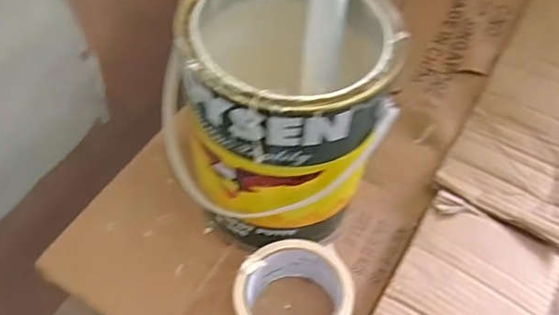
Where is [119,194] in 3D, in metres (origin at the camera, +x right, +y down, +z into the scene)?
(-0.157, 0.037, 0.510)

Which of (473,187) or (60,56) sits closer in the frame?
(473,187)

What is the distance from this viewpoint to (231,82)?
1.134 ft

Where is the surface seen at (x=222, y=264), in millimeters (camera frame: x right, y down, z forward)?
(-53, 102, 485)

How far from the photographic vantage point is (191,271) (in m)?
0.48

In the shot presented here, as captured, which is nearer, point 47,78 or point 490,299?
point 490,299

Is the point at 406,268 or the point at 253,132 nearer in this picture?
the point at 253,132

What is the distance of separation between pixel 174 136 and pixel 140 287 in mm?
145

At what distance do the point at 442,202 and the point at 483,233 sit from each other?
4.7 cm

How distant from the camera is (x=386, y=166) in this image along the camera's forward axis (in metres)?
0.55

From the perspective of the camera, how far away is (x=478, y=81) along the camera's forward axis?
58.9 cm

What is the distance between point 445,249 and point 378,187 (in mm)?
98

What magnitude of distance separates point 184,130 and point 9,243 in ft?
1.25

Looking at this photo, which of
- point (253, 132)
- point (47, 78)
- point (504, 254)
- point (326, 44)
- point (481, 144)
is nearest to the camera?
point (253, 132)

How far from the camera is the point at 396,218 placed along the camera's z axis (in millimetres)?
511

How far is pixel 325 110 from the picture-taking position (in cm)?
34.0

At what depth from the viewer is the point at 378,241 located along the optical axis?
497 mm

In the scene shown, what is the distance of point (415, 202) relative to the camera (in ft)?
1.70

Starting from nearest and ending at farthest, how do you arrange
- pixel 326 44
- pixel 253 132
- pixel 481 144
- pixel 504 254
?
pixel 253 132 → pixel 326 44 → pixel 504 254 → pixel 481 144

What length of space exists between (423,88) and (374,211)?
17.0 centimetres

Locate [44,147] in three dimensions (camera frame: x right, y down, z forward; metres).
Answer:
(-0.294, -0.011, 0.655)

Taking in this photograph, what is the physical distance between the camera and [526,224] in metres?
0.49

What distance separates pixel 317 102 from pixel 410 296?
7.82 inches
